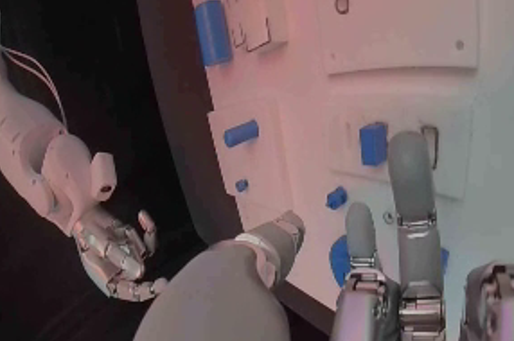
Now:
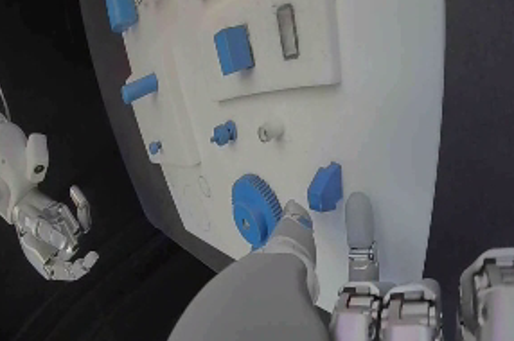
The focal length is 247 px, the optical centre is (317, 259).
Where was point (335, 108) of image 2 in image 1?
[453, 213]
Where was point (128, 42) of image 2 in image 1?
[213, 76]
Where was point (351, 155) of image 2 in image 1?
[459, 248]
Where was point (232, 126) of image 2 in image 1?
[344, 193]
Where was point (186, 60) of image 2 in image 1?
[296, 120]
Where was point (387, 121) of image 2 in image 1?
[493, 233]
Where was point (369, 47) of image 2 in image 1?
[491, 180]
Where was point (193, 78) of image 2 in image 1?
[303, 139]
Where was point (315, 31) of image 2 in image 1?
[453, 157]
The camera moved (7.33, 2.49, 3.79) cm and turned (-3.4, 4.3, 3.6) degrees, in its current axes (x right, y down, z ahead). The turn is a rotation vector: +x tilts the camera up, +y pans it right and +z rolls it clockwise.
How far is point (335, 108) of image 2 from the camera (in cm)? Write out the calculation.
Same point in image 1: (453, 213)
Lens distortion: too large to triangulate
Estimated depth ≈ 12.6 cm
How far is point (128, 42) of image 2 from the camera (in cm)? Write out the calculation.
Same point in image 1: (213, 76)
Lens distortion: too large to triangulate
Estimated depth ≈ 21.1 cm
